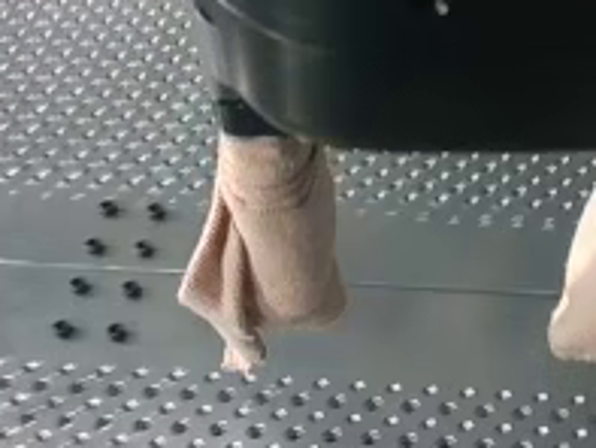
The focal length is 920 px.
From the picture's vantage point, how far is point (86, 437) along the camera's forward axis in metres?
0.498

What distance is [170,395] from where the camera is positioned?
0.507 metres

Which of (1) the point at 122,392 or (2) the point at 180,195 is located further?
(2) the point at 180,195

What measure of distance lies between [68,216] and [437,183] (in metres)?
0.234

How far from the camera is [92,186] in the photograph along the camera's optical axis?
2.016 ft

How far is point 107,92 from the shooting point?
0.673m

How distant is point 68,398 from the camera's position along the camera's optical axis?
512 mm

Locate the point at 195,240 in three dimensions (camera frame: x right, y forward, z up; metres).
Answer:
(-0.063, 0.576, -0.010)

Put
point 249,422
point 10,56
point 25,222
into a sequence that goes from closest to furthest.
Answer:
point 249,422 → point 25,222 → point 10,56

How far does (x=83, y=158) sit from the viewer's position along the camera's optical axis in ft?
2.068

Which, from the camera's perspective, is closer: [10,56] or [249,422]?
[249,422]

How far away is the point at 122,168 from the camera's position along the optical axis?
0.623 meters

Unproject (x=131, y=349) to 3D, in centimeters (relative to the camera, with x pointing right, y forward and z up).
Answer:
(-9.2, 52.9, -7.0)

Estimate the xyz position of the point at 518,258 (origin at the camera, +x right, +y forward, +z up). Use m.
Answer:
(0.134, 0.548, -0.021)

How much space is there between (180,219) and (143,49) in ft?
0.565

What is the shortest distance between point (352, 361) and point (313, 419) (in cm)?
3.9

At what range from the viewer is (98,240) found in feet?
1.905

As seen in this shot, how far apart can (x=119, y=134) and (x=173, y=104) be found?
0.145 feet

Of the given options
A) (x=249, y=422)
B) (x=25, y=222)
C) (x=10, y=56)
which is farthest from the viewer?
(x=10, y=56)

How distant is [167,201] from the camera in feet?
1.968

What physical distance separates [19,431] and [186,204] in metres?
0.171

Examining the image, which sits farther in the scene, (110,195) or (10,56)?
(10,56)

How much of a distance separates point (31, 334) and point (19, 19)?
0.296 metres
